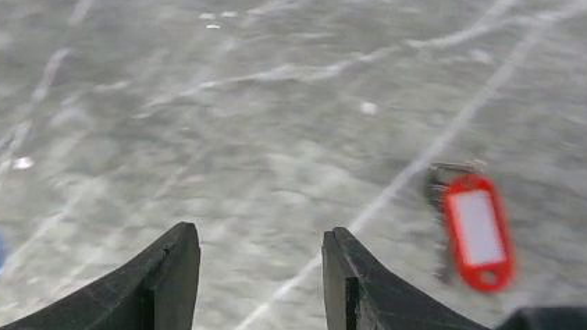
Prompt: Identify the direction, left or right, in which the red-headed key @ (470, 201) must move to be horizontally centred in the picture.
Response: left

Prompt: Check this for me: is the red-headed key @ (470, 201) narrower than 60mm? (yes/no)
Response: Yes

